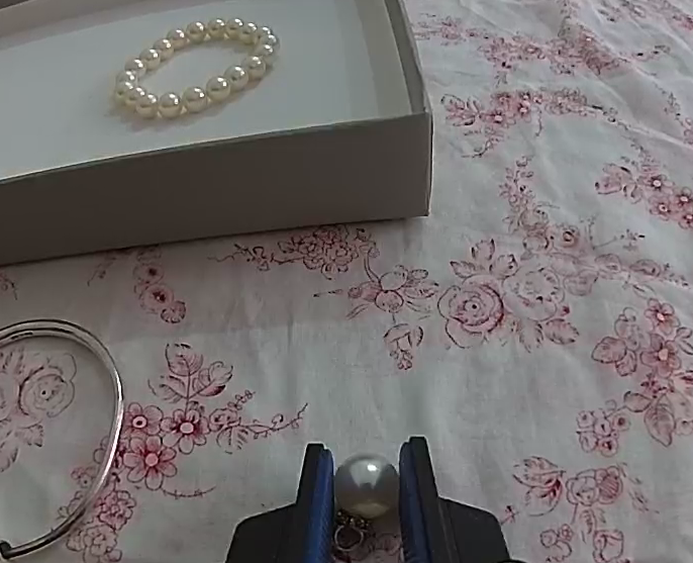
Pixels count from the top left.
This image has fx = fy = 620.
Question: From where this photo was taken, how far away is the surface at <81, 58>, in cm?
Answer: Roughly 27.1 cm.

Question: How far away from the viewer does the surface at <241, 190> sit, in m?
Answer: 0.162 m or so.

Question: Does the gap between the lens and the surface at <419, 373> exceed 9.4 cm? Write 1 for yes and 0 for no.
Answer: 1

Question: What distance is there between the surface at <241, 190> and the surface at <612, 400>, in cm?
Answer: Roughly 10.7 cm.

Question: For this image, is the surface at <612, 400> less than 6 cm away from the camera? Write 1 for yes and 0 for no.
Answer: 0

